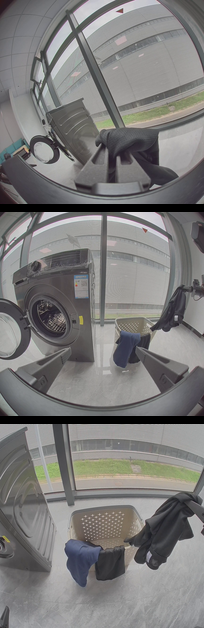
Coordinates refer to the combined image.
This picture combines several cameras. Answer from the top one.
Operator: Given the spot at pixel (x=129, y=43) and the spot at pixel (x=79, y=41), return the one farther from the camera.
Robot: The spot at pixel (x=79, y=41) is further away.
Operator: Tell me how much more distant the spot at pixel (x=134, y=49) is than the spot at pixel (x=49, y=129).
Robot: My estimate is 11.5cm.
Operator: What distance separates the spot at pixel (x=125, y=49) from the camera?
Robot: 70.6cm, roughly.
Operator: Say how far the spot at pixel (x=134, y=49) is from the spot at pixel (x=125, y=49).
Robot: I'd say 11.5cm.
